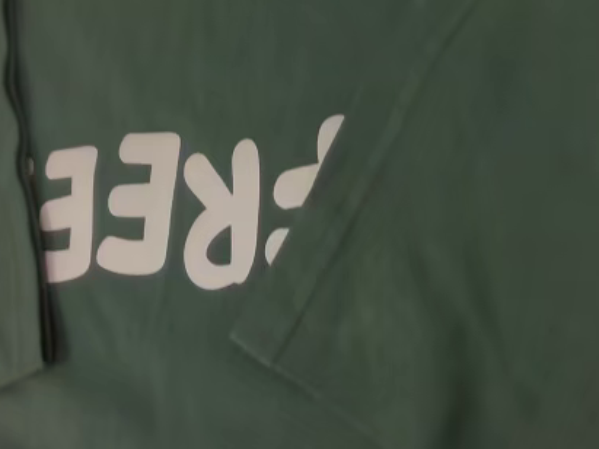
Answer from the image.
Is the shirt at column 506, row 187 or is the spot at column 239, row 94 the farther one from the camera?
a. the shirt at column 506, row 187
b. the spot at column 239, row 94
b.

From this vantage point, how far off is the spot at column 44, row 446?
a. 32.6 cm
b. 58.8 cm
a.

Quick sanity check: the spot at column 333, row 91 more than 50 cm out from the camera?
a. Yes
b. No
b.

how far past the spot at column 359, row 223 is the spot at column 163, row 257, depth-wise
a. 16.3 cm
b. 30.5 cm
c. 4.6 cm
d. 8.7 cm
c.

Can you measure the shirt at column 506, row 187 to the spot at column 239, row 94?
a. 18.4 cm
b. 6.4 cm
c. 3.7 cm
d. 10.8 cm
d.

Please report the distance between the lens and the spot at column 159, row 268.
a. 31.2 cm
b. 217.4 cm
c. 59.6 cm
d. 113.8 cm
a.

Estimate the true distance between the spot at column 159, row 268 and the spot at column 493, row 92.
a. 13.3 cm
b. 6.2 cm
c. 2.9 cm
a.

